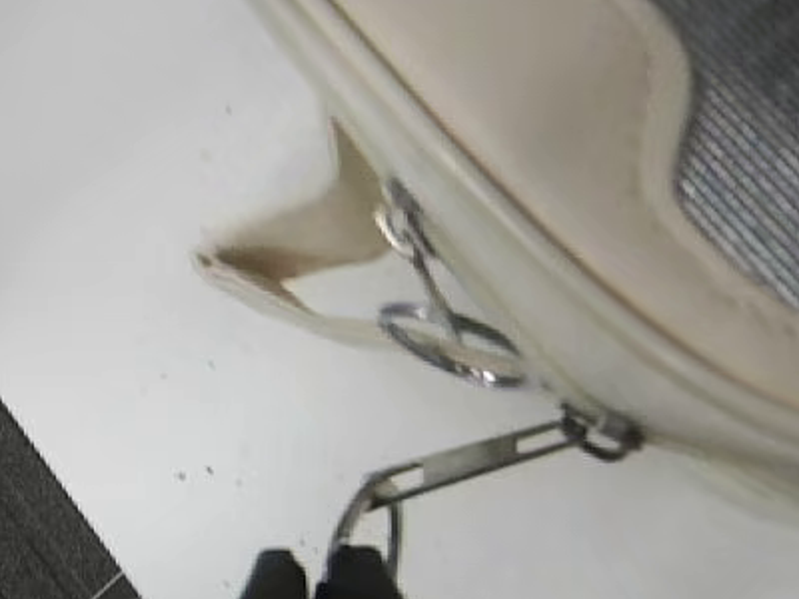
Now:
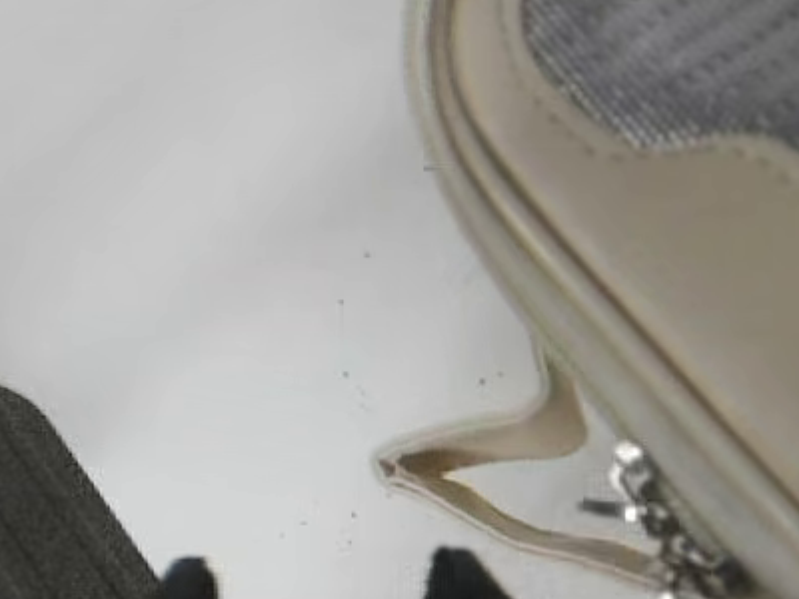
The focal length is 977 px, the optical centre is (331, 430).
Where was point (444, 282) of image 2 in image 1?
[276, 92]
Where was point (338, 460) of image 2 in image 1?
[171, 269]
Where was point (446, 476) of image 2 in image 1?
[277, 284]
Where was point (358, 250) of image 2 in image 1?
[195, 67]
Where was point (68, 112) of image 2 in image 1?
out of view
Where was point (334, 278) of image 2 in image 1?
[171, 95]
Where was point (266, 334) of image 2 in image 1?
[106, 155]
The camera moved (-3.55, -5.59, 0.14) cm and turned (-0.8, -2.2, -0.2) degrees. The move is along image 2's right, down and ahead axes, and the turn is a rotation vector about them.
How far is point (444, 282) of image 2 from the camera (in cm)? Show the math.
Same point in image 1: (276, 92)
Lens distortion: small
Corrected for the turn = (276, 92) rotated by (0.8, 2.2, 0.2) degrees = (315, 77)
Shift in y = 77 - 282 = -205 px
Pixels from centre = 77 - 430 = -353 px
Depth = (focal length * move down - pixels from centre * move ahead) / shift = (977 * (-5.59) - (-353) * 0.14) / (-205) = (-5461.43 - (-49.42)) / (-205) = -5412.01 / (-205) = 26.4 cm
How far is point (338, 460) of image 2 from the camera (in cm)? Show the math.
Same point in image 1: (171, 269)
Lens distortion: small
Corrected for the turn = (171, 269) rotated by (0.8, 2.2, 0.2) degrees = (210, 255)
Shift in y = 255 - 460 = -205 px
Pixels from centre = 255 - 430 = -175 px
Depth = (focal length * move down - pixels from centre * move ahead) / shift = (977 * (-5.59) - (-175) * 0.14) / (-205) = (-5461.43 - (-24.5)) / (-205) = -5436.93 / (-205) = 26.5 cm
